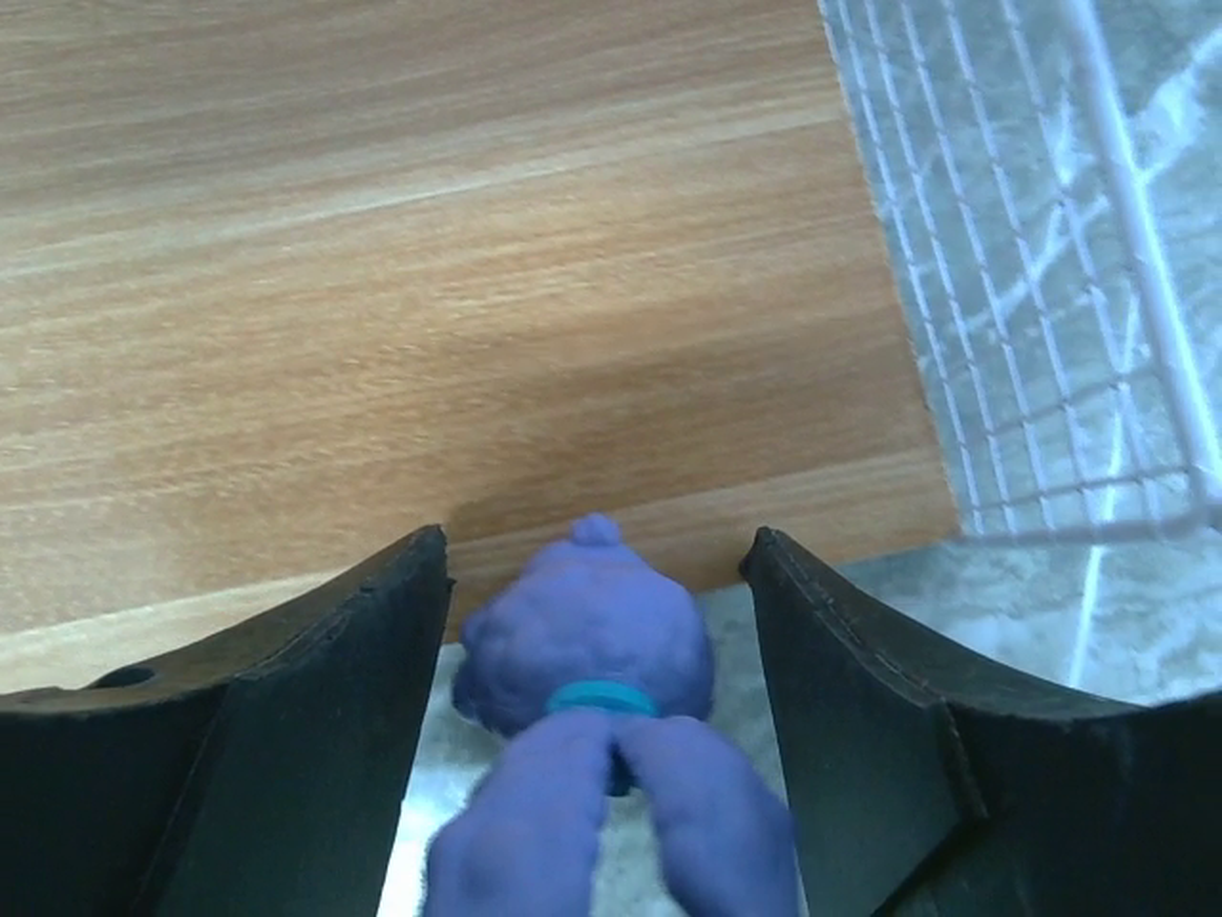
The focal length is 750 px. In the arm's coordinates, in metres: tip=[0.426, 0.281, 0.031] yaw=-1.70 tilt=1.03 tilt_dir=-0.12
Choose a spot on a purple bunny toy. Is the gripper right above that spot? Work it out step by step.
Purple bunny toy: pixel (587, 667)
Going straight down, the gripper lands at: (599, 547)
Error right in the picture ~ 0.000 m
Error up in the picture ~ -0.020 m
Picture right, in the arm's axes = (cos(yaw), sin(yaw)) = (cos(-1.70), sin(-1.70)) = (-0.129, -0.992)
Picture up, in the arm's axes = (-sin(yaw), cos(yaw)) = (0.992, -0.129)
Move = error right * picture right + error up * picture up = 0.000 * (-0.129, -0.992) + (-0.020) * (0.992, -0.129) = (-0.020, 0.003) m
New position = tip + move = (0.426, 0.281) + (-0.020, 0.003) = (0.406, 0.284) m
Length of the move = sqrt((-0.020)**2 + 0.003**2) = 0.02022 m
Lined up (within 0.02 m)? 0.02022 >= 0.02, so no
